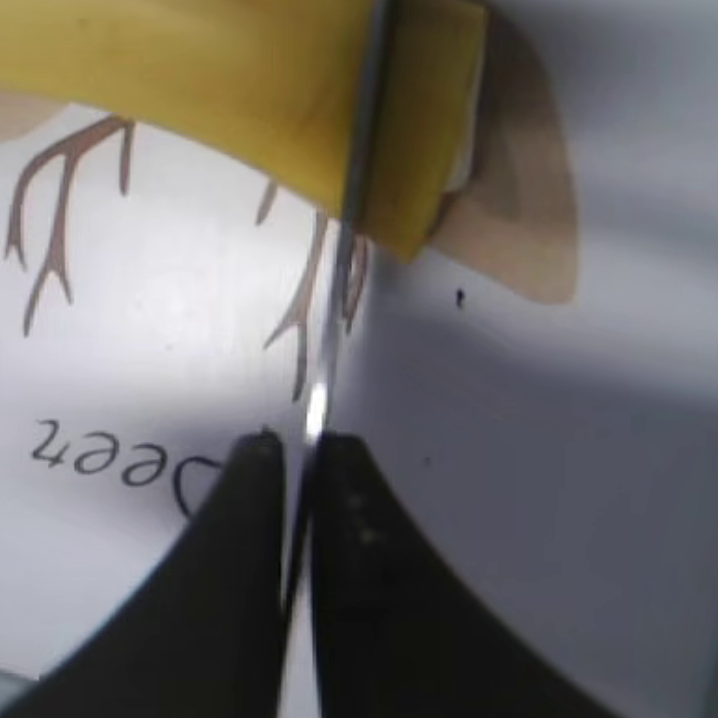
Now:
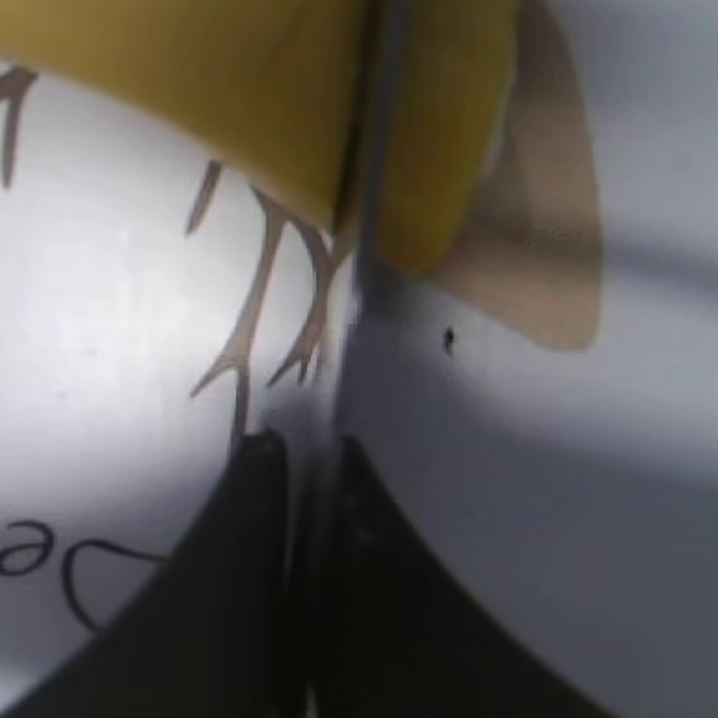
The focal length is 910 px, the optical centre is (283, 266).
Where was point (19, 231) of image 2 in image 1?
[134, 226]
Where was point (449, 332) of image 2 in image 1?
[459, 291]
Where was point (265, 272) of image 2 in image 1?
[316, 252]
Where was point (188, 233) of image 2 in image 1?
[258, 223]
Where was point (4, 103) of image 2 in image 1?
[121, 132]
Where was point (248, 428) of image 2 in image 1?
[307, 371]
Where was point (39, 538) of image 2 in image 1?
[156, 456]
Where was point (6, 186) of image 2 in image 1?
[124, 194]
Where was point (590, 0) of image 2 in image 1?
[560, 32]
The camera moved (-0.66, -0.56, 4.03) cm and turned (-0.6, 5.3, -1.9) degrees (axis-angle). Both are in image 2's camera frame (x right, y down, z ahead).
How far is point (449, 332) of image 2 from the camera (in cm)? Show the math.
Same point in image 1: (459, 291)
Lens distortion: small
Without the rotation = (459, 291) rotated by (0.6, -5.3, 1.9) degrees = (372, 286)
Disparity in x = 372 - 449 = -77 px
Pixels from centre = 372 - 283 = 89 px
Depth = (focal length * move right - pixels from centre * move ahead) / disparity = (910 * (-0.66) - 89 * 4.03) / (-77) = (-600.6 - 358.67) / (-77) = -959.27 / (-77) = 12.5 cm
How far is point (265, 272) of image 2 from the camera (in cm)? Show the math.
Same point in image 1: (316, 252)
Lens distortion: small
Without the rotation = (316, 252) rotated by (0.6, -5.3, 1.9) degrees = (232, 242)
Disparity in x = 232 - 265 = -33 px
Pixels from centre = 232 - 283 = -51 px
Depth = (focal length * move right - pixels from centre * move ahead) / disparity = (910 * (-0.66) - (-51) * 4.03) / (-33) = (-600.6 - (-205.53)) / (-33) = -395.07 / (-33) = 12.0 cm
